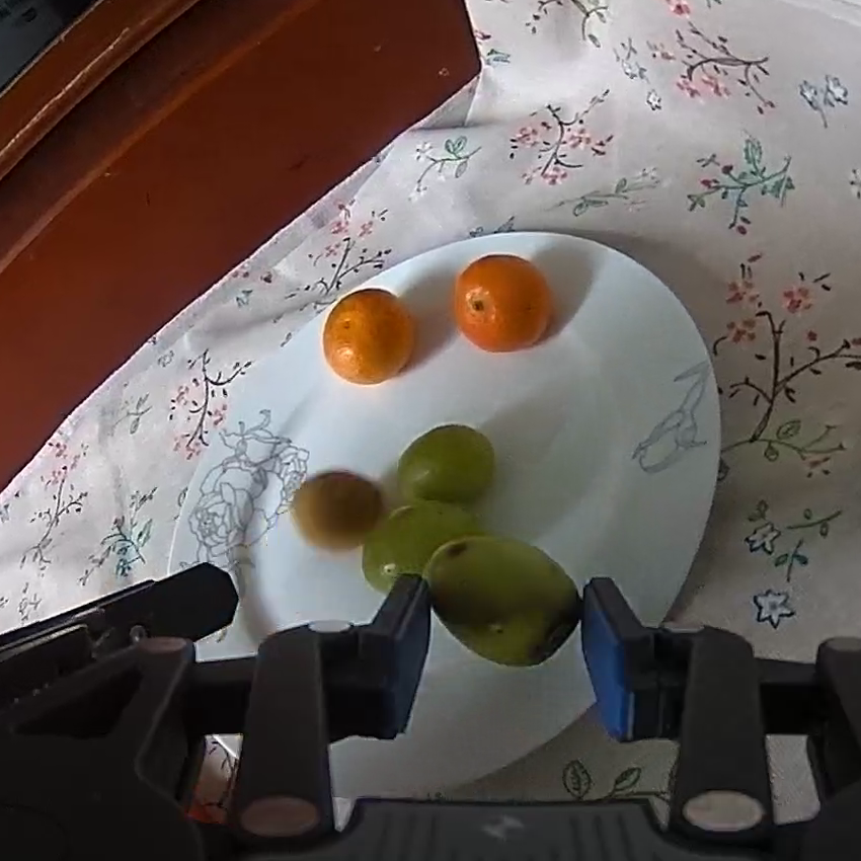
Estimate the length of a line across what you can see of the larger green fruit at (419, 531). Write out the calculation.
True size ≈ 3.3 cm
Opposite edges: (363, 574), (455, 505)
Apparent size = sqrt((455 - 363)^2 + (574 - 505)^2) = 115 px
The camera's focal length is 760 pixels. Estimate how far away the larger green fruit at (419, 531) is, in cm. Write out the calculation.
Distance from the camera = focal length * true size / apparent size = 760 * 3.3 / 115 = 21.8 cm
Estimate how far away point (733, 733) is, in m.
0.07
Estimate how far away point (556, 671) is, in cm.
17.9
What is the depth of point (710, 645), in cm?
9.5
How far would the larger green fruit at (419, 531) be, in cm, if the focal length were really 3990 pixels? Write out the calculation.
Distance from the camera = focal length * true size / apparent size = 3990 * 3.3 / 115 = 114.5 cm
